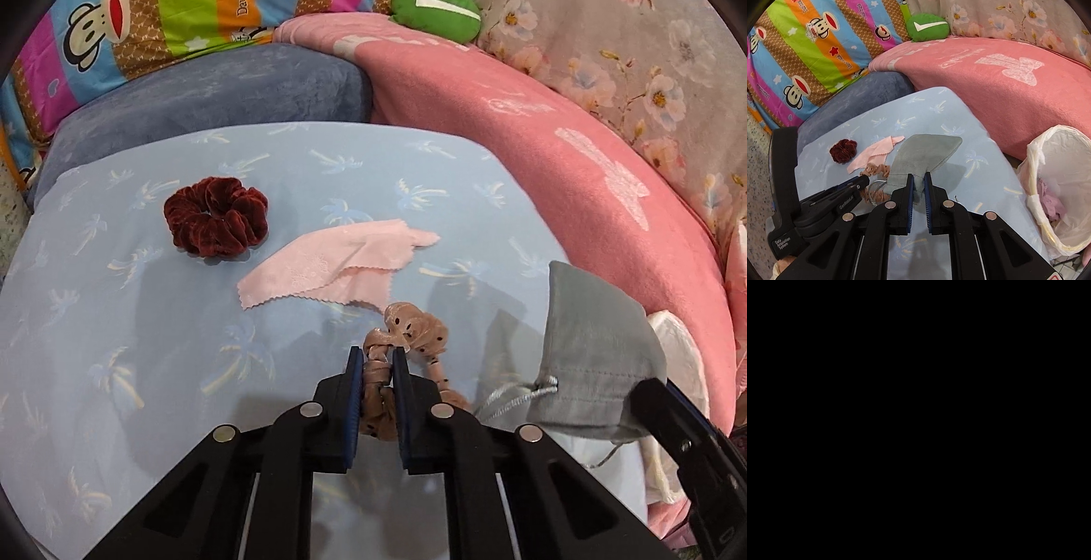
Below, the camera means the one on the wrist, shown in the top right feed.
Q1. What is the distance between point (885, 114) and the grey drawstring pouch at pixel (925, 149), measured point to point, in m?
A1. 0.264 meters

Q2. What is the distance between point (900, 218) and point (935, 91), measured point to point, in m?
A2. 0.383 meters

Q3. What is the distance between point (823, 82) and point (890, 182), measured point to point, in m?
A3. 0.914 meters

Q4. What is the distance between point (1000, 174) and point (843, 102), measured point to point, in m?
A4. 0.753 meters

